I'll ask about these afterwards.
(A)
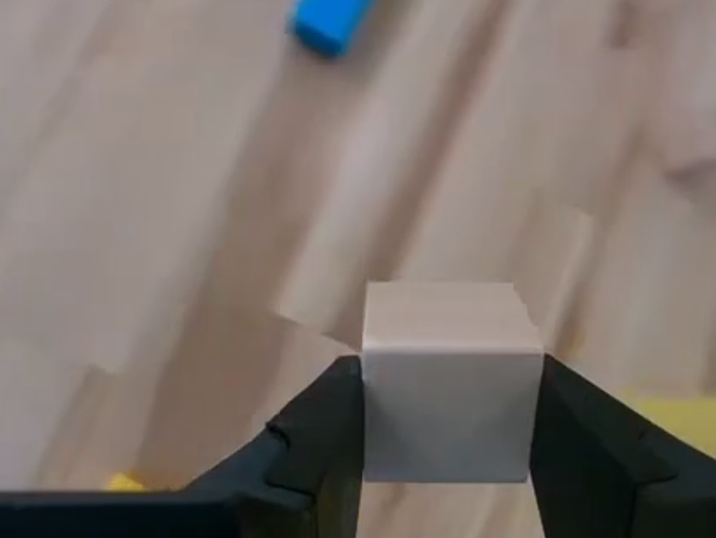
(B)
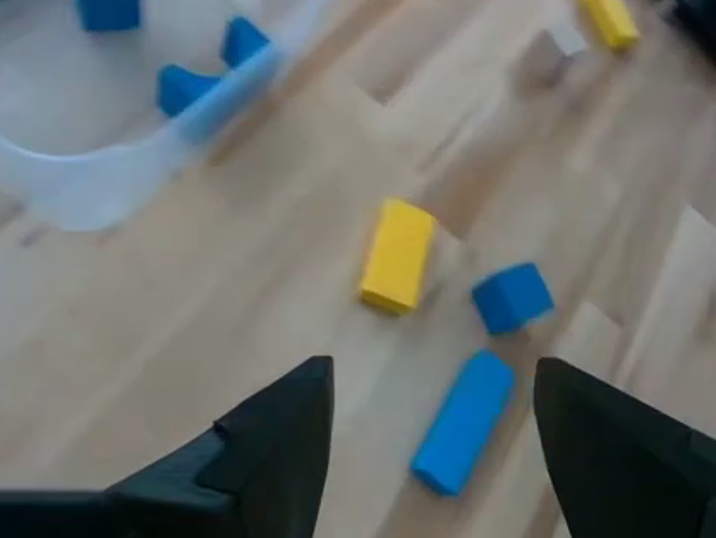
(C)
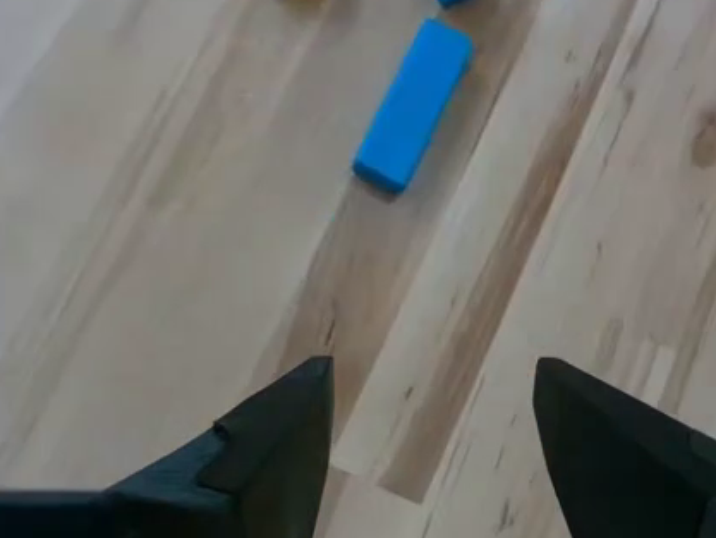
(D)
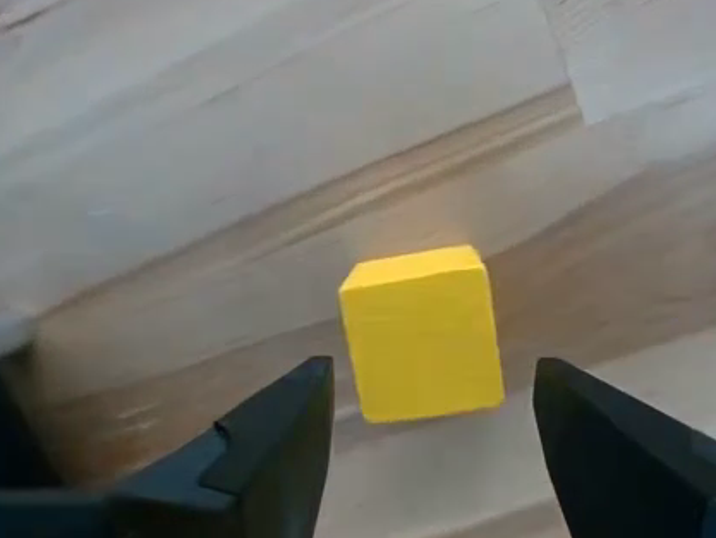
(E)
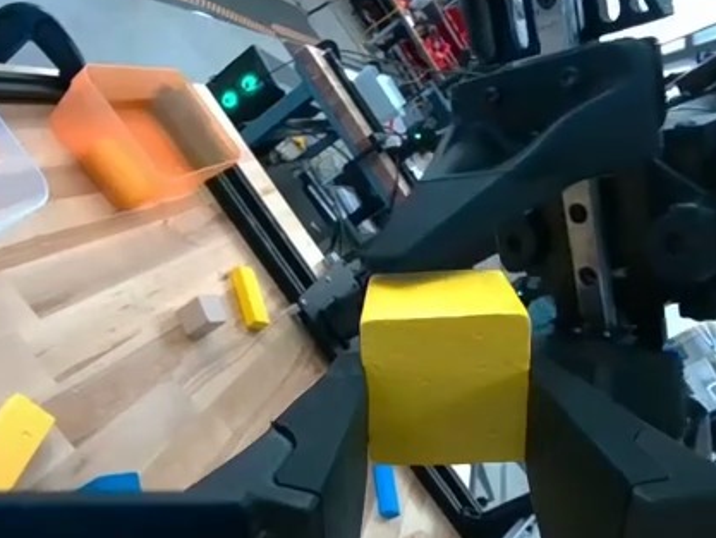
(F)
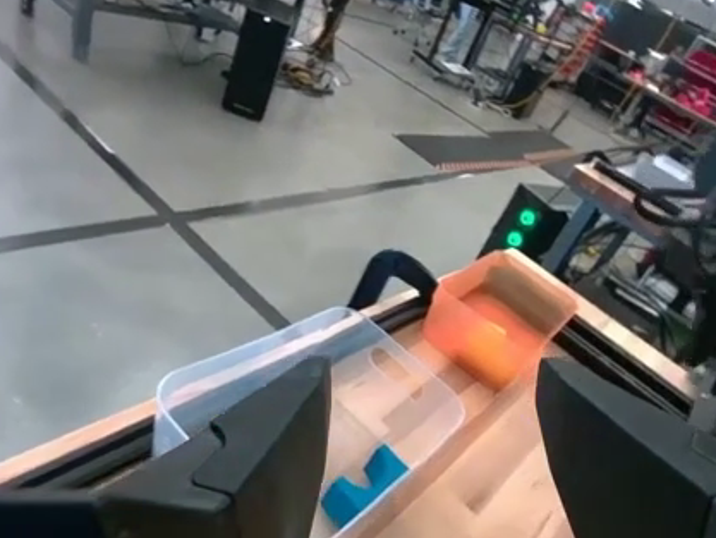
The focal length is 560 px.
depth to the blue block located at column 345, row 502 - 37.3 cm
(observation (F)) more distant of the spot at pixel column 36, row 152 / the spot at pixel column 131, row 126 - the spot at pixel column 131, row 126
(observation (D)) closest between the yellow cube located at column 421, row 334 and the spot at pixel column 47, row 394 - the yellow cube located at column 421, row 334
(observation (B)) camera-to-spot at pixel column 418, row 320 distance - 31.1 cm
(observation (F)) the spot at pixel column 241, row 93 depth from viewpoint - 336.1 cm
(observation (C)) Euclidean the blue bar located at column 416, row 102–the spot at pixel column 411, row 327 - 9.6 cm
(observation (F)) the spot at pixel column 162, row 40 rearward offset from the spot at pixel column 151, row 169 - 140.1 cm
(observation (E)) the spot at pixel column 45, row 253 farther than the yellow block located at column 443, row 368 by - 36.0 cm
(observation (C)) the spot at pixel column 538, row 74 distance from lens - 26.6 cm
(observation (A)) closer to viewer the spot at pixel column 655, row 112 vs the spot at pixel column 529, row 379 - the spot at pixel column 529, row 379
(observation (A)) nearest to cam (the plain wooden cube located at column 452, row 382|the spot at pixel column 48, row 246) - the plain wooden cube located at column 452, row 382
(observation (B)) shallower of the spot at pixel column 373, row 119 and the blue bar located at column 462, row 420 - the blue bar located at column 462, row 420
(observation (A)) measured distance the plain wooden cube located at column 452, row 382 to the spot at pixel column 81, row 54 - 21.3 cm
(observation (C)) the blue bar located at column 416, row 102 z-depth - 23.8 cm
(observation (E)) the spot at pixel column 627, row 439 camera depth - 7.0 cm
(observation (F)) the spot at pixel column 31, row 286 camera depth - 169.8 cm
